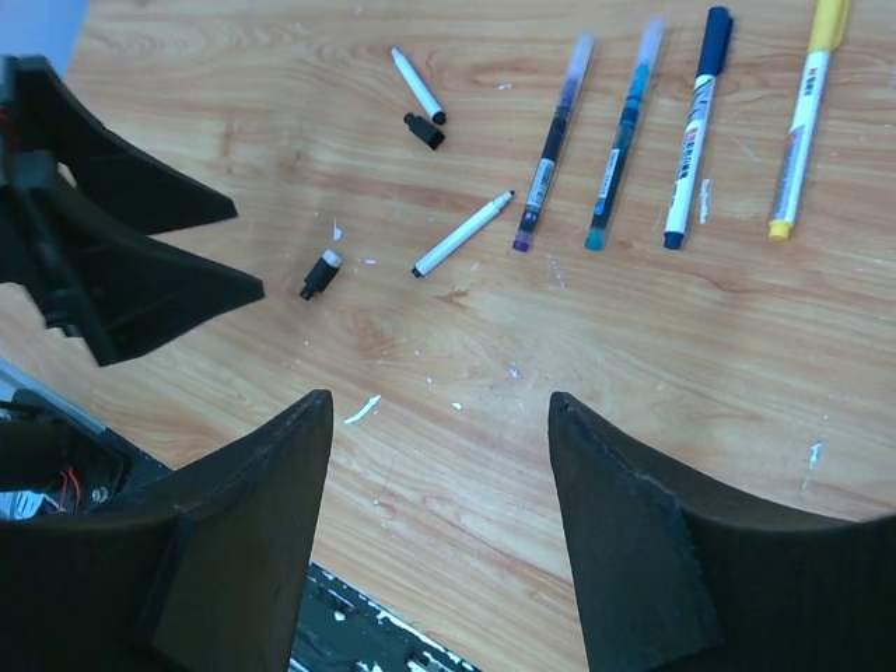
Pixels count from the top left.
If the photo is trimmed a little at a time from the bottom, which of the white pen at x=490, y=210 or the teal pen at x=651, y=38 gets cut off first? the white pen
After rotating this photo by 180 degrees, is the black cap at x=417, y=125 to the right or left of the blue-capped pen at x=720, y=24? right
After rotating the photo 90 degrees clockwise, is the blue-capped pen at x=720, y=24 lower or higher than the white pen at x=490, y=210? lower
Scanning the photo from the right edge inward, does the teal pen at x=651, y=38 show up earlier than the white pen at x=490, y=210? yes
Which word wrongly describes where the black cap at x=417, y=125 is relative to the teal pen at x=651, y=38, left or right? right
